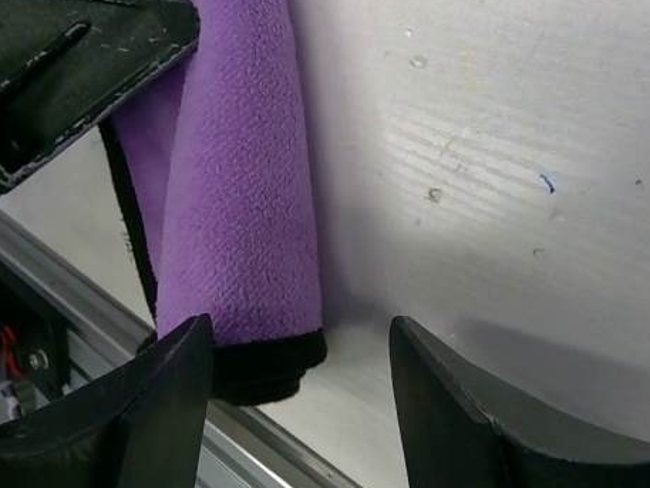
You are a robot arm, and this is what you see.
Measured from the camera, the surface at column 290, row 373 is 0.163 meters away.
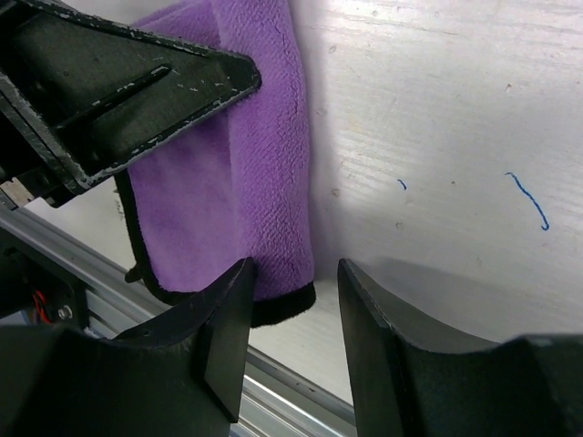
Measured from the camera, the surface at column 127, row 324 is 0.301 meters away.
